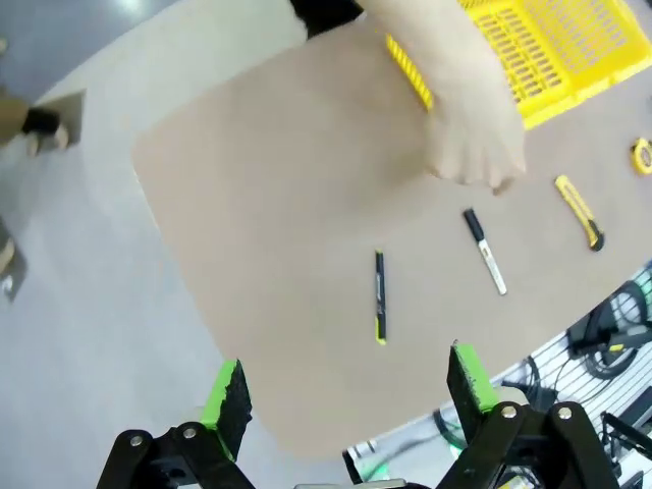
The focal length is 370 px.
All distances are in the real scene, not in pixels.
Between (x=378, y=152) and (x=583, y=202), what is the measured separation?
1.157 ft

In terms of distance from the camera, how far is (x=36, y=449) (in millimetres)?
1488

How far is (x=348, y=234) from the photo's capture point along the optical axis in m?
0.51

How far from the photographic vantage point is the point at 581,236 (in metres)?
0.50

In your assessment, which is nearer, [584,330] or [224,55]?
[584,330]

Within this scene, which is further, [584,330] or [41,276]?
[41,276]

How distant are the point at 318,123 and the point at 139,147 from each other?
283 millimetres

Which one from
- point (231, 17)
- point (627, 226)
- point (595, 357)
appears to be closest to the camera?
point (627, 226)

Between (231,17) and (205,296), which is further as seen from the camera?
(231,17)

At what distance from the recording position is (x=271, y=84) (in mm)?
506

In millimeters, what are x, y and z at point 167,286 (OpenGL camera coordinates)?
(-650, -163, -1433)

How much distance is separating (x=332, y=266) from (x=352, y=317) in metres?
0.08

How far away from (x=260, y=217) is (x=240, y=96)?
186 millimetres

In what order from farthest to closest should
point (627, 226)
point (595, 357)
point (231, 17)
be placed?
point (231, 17) > point (595, 357) > point (627, 226)

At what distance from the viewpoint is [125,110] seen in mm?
1415

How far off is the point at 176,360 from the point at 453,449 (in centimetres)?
121.0

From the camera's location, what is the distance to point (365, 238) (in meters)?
0.51

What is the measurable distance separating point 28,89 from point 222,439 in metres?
2.29

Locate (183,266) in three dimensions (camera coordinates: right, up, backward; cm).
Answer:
(-20.6, -2.8, -51.6)

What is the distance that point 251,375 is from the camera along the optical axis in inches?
20.36

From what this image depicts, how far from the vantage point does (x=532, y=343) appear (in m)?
0.50

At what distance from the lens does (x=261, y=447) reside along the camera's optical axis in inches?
56.74

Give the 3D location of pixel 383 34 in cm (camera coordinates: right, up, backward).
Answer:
(9.1, 33.0, -50.0)
